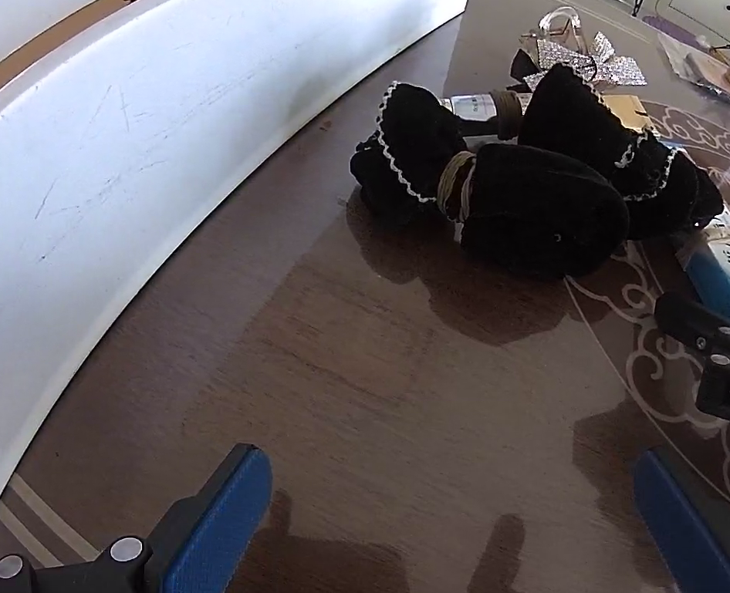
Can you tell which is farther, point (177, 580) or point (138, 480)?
point (138, 480)

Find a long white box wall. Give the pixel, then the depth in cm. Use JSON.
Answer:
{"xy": [113, 155], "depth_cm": 12.9}

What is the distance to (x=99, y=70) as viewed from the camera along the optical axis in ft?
0.345

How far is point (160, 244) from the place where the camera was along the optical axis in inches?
6.88

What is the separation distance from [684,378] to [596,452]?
0.061 meters

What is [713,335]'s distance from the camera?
0.479 feet

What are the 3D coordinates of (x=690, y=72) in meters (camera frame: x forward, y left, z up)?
(0.352, -0.310, 0.232)

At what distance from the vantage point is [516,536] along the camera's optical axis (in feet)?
0.444

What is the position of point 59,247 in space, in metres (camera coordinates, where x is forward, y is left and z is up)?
(0.125, 0.096, 0.016)

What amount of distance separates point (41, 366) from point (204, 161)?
9.8cm

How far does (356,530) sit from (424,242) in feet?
0.386

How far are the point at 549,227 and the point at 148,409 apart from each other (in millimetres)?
158

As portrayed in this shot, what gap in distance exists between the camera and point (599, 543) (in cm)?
13.3

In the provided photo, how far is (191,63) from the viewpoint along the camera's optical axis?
0.138 m

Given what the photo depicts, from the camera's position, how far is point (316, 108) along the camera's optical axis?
0.236 meters

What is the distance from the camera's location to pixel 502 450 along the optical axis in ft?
0.497

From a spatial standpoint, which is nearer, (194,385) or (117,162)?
(117,162)

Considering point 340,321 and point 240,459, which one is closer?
point 240,459
